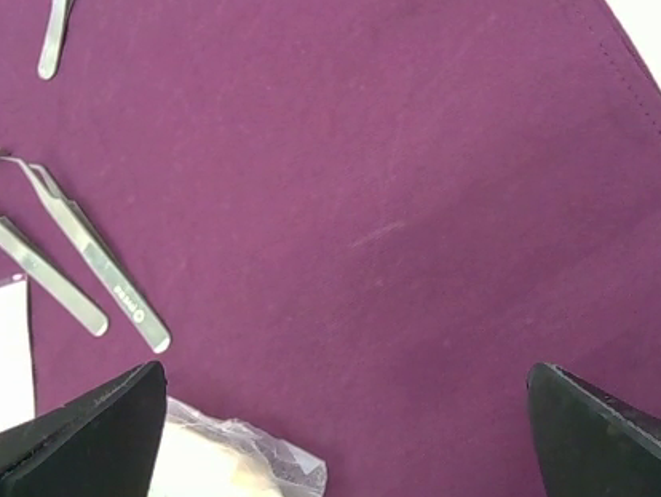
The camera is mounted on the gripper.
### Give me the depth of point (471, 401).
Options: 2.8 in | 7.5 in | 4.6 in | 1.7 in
7.5 in

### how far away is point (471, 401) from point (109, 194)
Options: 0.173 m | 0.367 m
0.173 m

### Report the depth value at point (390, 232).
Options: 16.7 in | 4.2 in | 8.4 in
8.4 in

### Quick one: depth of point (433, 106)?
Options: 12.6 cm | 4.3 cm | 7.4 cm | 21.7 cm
21.7 cm

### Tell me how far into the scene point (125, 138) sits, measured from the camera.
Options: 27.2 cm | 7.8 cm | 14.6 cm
27.2 cm

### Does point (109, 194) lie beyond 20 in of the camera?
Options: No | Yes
No

